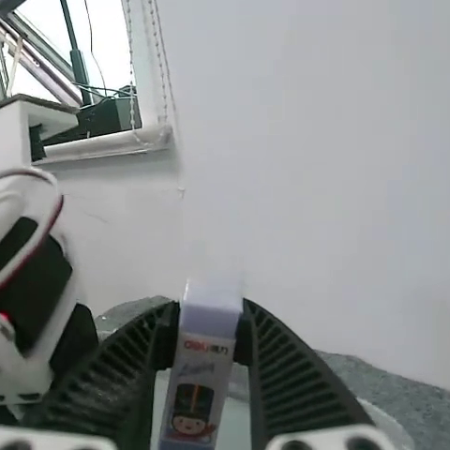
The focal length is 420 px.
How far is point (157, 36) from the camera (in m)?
0.49
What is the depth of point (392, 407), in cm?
36.5
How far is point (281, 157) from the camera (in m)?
0.42
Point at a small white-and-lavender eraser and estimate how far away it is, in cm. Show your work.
Pixel: (202, 376)
Endpoints: (174, 363), (231, 373)
Span in the image = √((231 - 174)² + (373 - 363)²) = 58 px
Real span ≈ 1.7 cm
Depth = focal length · real span / span in the image = 420 · 1.7 / 58 = 12.3 cm
